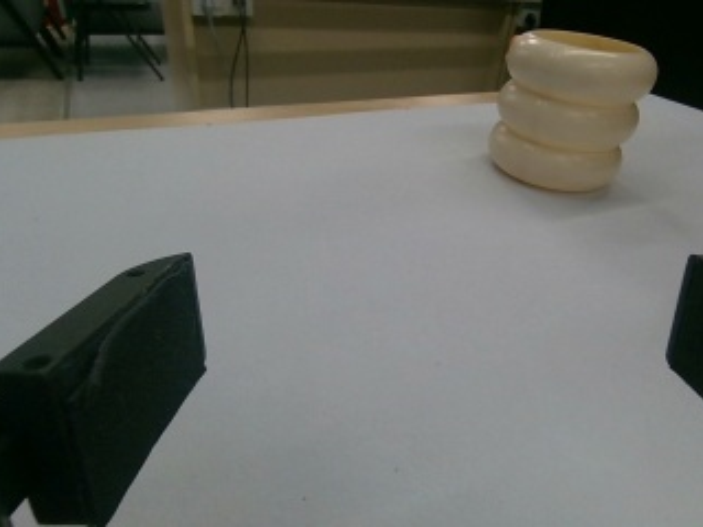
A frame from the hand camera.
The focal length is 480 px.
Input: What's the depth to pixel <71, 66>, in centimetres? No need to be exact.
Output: Depth: 300 centimetres.
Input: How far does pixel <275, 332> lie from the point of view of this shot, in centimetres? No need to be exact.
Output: The camera is 21 centimetres from pixel <275, 332>.
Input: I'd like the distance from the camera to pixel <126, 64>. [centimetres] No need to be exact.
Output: Approximately 314 centimetres.
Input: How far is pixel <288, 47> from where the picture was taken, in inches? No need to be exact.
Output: Close to 60 inches.
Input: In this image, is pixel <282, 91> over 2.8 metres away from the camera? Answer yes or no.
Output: No.
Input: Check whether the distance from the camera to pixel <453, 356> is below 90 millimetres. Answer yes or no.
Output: No.
